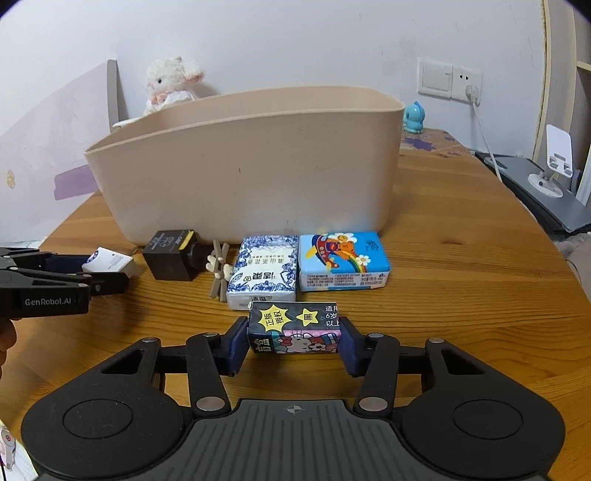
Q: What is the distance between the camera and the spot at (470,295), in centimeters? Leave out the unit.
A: 18.8
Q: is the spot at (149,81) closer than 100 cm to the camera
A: Yes.
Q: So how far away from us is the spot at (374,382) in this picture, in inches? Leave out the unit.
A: 2.7
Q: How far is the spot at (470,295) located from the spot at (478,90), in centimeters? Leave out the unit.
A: 61.3
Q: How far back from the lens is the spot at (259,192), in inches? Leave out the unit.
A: 7.9
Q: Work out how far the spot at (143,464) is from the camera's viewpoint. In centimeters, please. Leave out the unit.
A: 3.4
